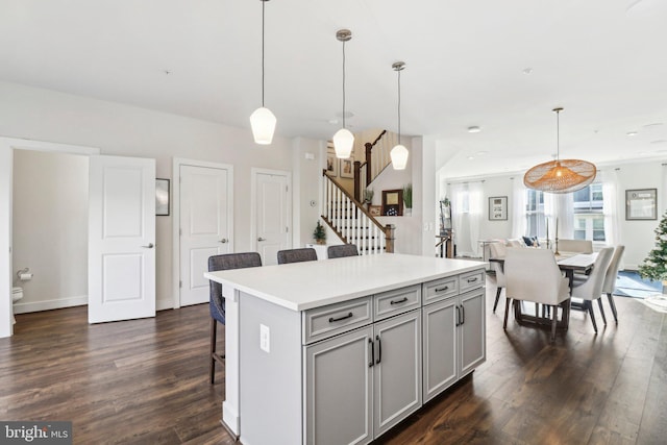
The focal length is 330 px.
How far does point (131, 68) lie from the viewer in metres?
3.22

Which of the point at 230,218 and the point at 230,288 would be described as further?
the point at 230,218

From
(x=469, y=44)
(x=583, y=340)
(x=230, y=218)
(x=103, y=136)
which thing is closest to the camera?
(x=469, y=44)

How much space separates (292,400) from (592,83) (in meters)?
4.19

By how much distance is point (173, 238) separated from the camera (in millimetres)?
4688

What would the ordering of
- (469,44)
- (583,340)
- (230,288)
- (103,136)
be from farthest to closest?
1. (103,136)
2. (583,340)
3. (469,44)
4. (230,288)

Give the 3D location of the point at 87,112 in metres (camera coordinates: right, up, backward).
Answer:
(-2.97, 1.33, -4.02)

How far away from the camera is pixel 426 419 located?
2.07 metres

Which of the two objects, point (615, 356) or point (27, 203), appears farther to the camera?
point (27, 203)

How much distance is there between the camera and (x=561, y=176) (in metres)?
4.09

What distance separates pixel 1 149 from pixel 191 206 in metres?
2.02

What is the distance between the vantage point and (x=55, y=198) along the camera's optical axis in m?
4.69

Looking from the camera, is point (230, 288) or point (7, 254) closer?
point (230, 288)

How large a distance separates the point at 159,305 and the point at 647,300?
7069mm

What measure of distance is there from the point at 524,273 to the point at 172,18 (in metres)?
4.01

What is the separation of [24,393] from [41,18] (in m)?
2.69

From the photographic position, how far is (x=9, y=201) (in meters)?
3.55

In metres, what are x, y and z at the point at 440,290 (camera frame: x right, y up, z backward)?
(0.71, -0.45, -2.23)

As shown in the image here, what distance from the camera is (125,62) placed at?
3.09 meters

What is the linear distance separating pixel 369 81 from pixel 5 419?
3.91 m

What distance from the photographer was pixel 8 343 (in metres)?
3.30

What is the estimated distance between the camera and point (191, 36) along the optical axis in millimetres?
2672

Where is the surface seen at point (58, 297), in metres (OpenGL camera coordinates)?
(-3.82, -1.04, -4.64)
